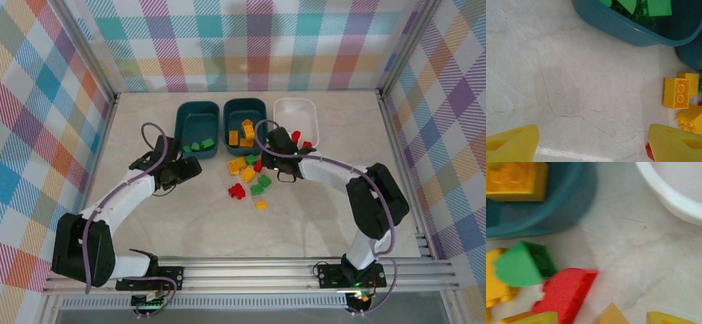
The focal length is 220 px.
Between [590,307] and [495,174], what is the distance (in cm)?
12.8

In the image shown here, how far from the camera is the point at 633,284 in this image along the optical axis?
0.155 metres

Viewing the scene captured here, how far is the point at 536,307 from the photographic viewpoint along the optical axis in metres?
0.141

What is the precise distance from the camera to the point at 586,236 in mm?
170

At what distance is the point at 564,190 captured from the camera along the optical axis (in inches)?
4.17

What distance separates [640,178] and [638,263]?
0.214ft

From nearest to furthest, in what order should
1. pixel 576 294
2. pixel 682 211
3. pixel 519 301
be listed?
pixel 682 211
pixel 576 294
pixel 519 301

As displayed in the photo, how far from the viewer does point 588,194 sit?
0.146 meters

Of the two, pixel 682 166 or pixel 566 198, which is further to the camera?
pixel 682 166

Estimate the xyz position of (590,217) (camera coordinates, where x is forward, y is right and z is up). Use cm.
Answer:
(17.1, -0.2, 2.0)

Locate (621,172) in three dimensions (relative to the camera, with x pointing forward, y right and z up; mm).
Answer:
(169, 21, 55)

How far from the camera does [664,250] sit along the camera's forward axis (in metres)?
0.152

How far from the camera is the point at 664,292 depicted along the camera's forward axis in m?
0.149

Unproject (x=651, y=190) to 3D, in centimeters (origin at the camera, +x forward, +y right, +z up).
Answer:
(16.0, 4.3, 3.9)

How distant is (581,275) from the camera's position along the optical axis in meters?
0.134

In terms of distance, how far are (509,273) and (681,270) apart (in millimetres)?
119

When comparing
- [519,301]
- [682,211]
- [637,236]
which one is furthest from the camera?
[519,301]

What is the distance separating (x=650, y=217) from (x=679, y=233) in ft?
0.076

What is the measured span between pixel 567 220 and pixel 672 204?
0.242ft

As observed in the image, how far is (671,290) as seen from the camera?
0.484 ft

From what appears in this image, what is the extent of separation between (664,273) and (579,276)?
6.1cm

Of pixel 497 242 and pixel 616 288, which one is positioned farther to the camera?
pixel 497 242

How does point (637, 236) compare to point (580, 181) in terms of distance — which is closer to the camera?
point (580, 181)
